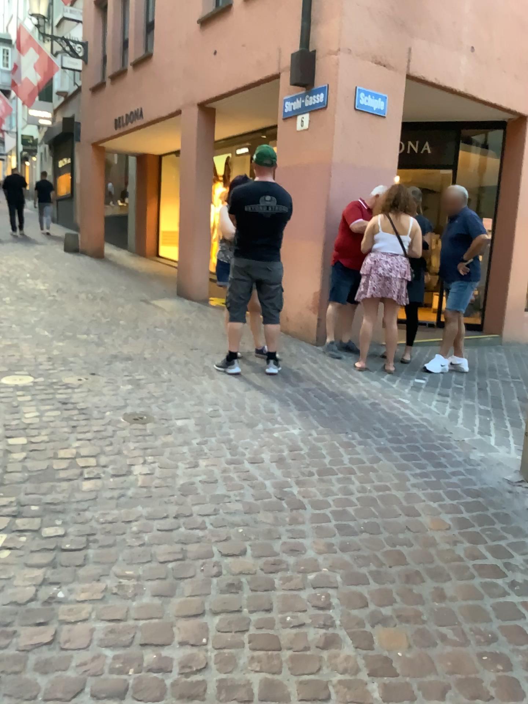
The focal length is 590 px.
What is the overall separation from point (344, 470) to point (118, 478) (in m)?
1.11

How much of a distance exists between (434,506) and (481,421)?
4.83 ft

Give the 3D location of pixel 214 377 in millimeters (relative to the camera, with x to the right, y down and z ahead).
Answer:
(-378, 253, 4598)

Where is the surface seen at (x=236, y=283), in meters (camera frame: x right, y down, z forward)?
(-0.21, -0.48, 4.67)

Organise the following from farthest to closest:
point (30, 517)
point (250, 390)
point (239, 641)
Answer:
point (250, 390) > point (30, 517) > point (239, 641)

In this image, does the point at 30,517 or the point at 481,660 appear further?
the point at 30,517

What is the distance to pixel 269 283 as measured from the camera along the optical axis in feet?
15.4

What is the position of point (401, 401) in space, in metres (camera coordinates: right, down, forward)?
(0.99, 0.41, 4.21)

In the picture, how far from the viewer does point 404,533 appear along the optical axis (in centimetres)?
240

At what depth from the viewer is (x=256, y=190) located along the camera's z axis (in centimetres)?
453

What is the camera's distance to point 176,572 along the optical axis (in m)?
2.07

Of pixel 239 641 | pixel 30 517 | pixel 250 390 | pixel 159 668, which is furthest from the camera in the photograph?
pixel 250 390

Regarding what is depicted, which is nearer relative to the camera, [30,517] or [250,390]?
[30,517]

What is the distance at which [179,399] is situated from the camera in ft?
13.2

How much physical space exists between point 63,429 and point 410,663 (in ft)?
7.47

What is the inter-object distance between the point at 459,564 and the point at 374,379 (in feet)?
8.64

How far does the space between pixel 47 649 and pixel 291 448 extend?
1.79m

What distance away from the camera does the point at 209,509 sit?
2529 mm

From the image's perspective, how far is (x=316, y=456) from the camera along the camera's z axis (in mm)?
3160

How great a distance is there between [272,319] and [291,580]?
2897mm

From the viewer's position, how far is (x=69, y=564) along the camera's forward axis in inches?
81.9

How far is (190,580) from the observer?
6.64 feet
